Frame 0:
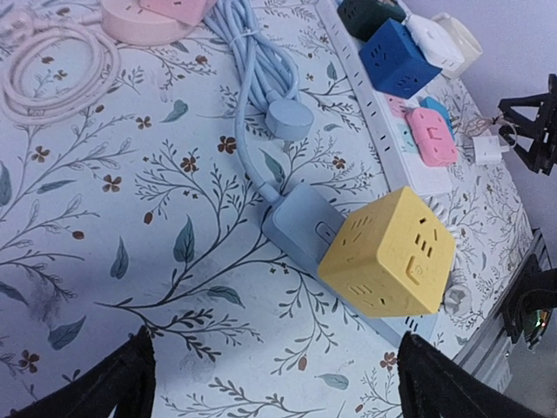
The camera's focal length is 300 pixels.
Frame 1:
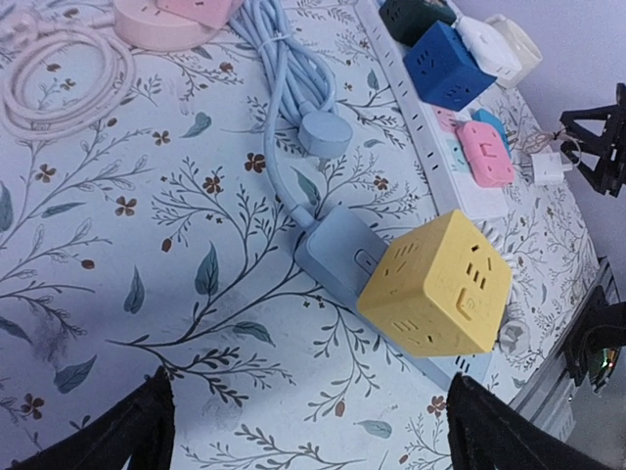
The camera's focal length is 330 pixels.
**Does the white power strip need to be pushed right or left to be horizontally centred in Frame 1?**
Left.

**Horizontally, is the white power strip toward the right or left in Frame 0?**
Right.

